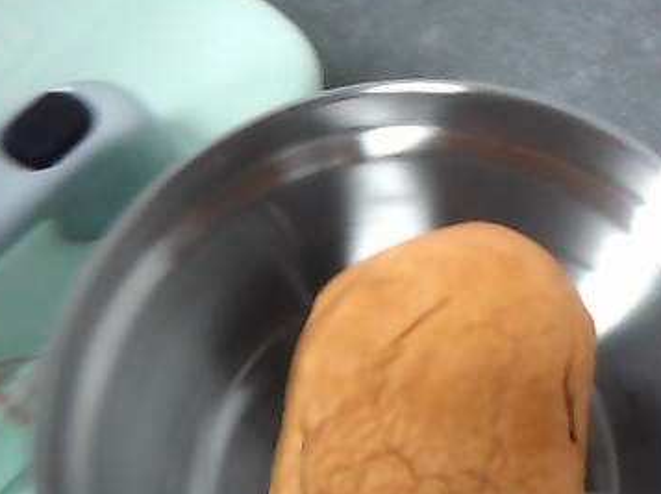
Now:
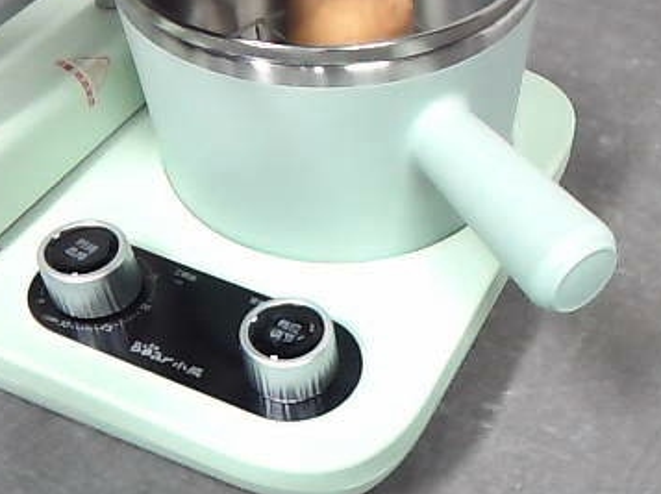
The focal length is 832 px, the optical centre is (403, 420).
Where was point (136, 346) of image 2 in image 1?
out of view
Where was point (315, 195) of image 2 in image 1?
out of view
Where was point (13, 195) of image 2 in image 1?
out of view
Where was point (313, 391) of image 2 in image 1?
out of view
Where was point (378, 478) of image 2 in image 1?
out of view
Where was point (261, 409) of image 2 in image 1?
out of view
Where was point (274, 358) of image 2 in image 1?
out of view
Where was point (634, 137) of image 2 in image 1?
out of view
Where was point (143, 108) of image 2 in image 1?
hidden
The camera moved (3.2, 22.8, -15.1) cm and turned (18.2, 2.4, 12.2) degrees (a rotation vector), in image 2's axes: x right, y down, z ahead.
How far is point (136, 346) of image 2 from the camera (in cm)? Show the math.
Same point in image 1: out of view, so can't triangulate
Estimated depth ≈ 30.9 cm
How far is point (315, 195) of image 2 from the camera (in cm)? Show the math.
Same point in image 1: out of view, so can't triangulate
Estimated depth ≈ 30.8 cm
